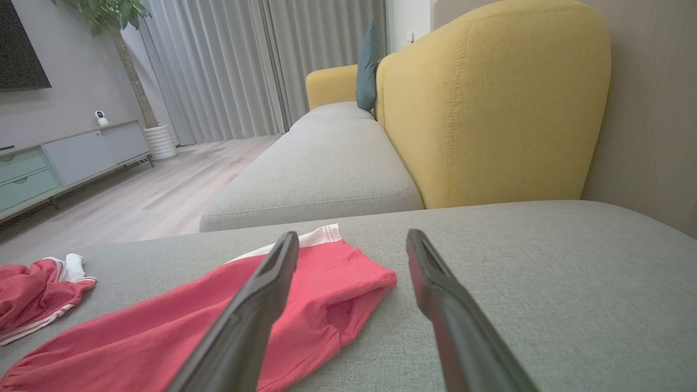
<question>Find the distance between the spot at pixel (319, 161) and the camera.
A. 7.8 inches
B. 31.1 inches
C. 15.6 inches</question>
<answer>B. 31.1 inches</answer>
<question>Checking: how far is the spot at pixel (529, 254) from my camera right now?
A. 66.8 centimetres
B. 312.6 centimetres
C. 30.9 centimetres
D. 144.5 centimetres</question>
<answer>C. 30.9 centimetres</answer>
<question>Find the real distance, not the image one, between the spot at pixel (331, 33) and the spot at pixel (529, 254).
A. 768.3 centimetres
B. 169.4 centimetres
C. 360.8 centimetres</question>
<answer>C. 360.8 centimetres</answer>
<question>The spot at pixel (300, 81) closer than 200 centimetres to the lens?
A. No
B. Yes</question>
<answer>A. No</answer>
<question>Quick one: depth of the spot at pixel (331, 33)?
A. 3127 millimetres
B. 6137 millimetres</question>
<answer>A. 3127 millimetres</answer>
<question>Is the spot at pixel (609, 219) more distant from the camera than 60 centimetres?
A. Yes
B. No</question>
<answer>B. No</answer>
